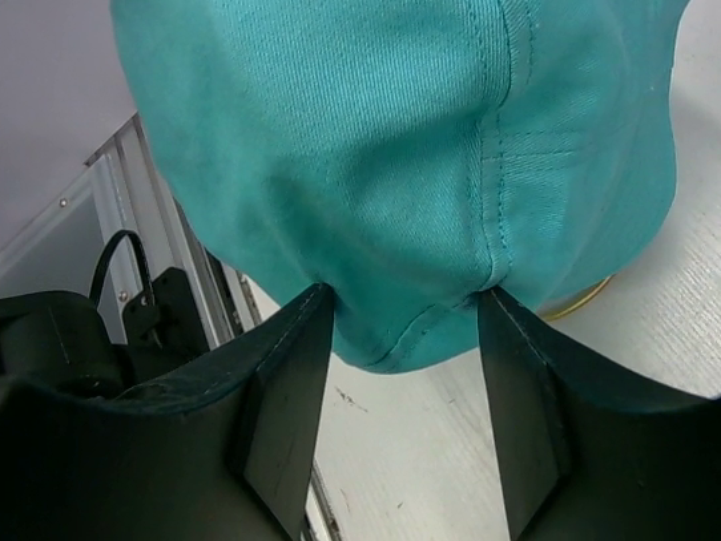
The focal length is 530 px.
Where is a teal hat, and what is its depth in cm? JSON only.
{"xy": [403, 103], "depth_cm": 11.1}
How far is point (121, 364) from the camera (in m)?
0.336
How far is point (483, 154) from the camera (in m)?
0.122
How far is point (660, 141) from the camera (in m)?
0.188
